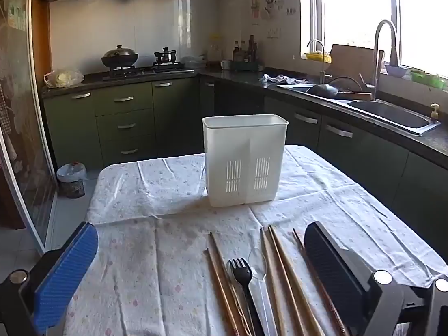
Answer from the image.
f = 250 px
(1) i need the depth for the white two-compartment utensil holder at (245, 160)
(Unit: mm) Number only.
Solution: 425
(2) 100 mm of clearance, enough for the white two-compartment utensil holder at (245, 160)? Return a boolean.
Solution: false
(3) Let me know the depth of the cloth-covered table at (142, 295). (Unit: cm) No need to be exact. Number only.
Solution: 28
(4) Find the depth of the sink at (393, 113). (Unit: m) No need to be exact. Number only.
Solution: 0.92
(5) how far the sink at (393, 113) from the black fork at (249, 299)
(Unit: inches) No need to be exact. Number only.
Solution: 45
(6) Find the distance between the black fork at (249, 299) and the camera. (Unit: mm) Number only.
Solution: 271
